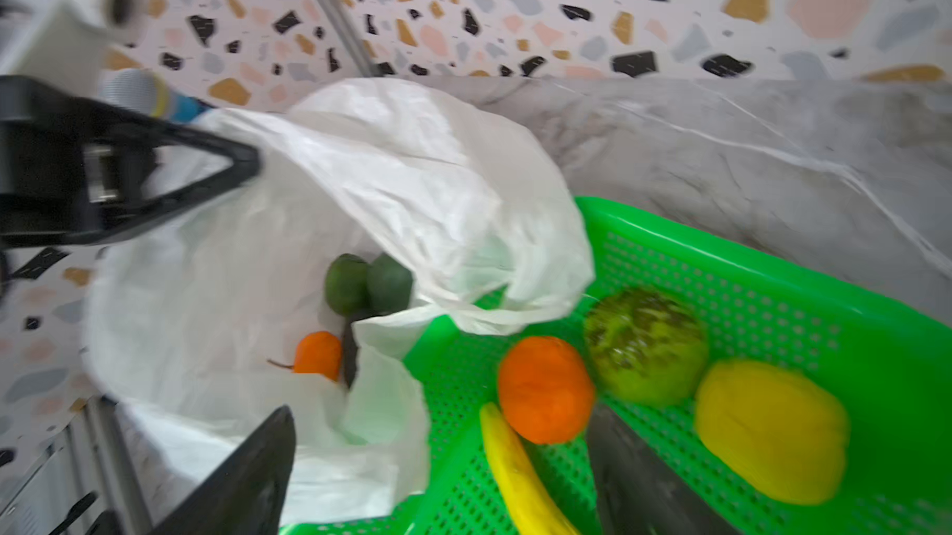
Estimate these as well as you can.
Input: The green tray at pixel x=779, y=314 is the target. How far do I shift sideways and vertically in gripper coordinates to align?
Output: Move the gripper 0.206 metres to the right and 0.054 metres down.
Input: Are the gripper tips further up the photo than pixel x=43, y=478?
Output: Yes.
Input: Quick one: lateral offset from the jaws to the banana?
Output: Probably 0.064 metres to the right.
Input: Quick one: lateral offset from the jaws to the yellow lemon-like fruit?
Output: Probably 0.185 metres to the right.
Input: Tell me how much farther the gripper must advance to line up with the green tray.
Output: Around 0.101 metres to go.
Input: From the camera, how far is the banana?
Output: Close to 0.226 metres.
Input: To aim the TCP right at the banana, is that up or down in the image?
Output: Down.
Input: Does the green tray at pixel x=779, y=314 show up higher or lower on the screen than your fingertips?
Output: The green tray at pixel x=779, y=314 is higher in the picture.
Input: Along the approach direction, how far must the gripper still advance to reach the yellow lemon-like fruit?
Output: Still 0.062 metres.
